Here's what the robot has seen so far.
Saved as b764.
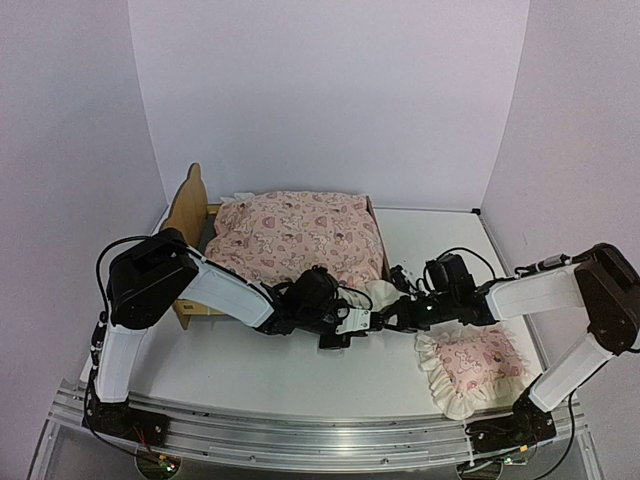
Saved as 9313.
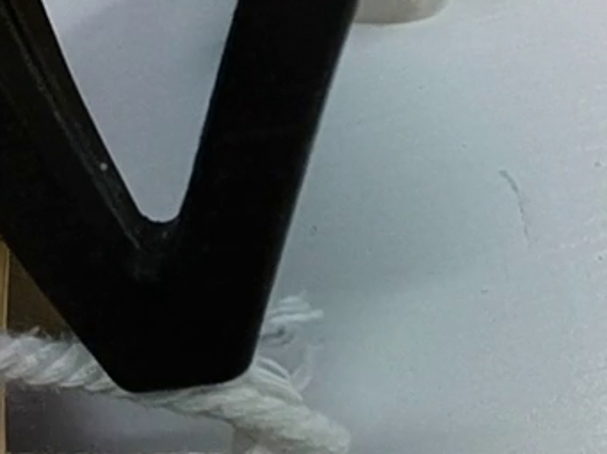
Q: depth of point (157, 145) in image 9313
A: 6.8 in.
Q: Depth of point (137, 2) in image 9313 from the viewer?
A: 8.1 in.
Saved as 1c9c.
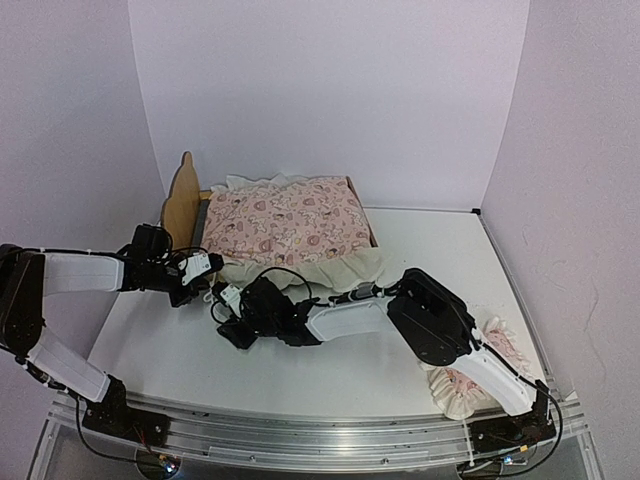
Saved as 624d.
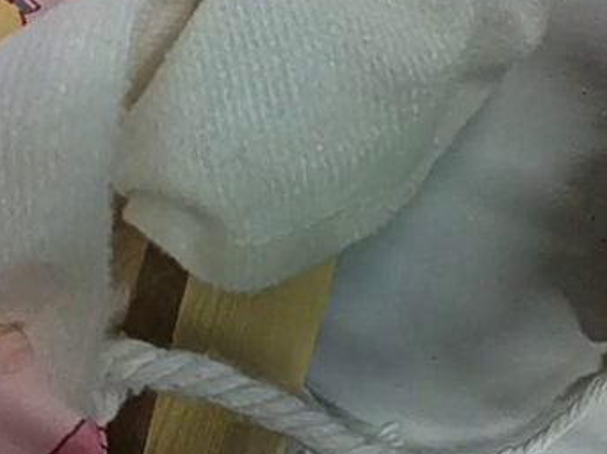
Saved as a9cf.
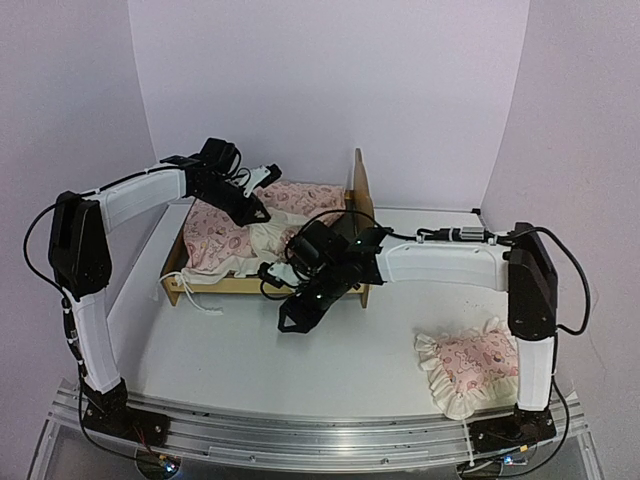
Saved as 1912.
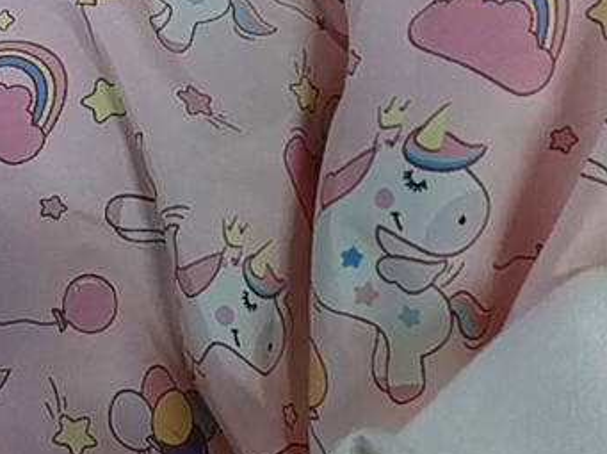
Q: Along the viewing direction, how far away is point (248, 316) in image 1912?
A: 5.1 in.
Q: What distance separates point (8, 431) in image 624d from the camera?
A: 3.0 in.
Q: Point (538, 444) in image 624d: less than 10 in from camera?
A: Yes.
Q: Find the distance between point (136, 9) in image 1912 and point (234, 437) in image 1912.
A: 4.4 in.
